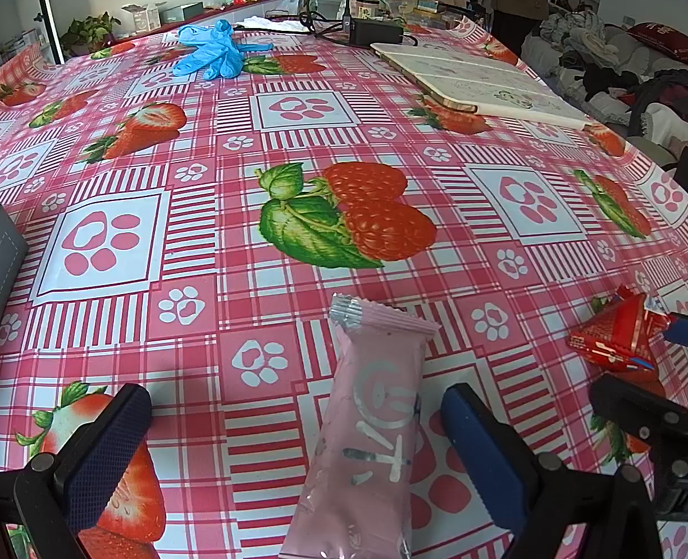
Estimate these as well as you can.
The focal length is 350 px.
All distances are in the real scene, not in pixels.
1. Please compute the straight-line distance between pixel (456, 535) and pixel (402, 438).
4.3 cm.
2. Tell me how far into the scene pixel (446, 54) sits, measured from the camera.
39.3 cm.
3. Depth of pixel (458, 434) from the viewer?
9.8 cm.
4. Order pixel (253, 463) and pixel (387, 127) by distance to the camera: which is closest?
Pixel (253, 463).
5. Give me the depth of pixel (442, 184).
19.8 cm.
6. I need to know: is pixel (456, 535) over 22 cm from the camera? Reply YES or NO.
NO.
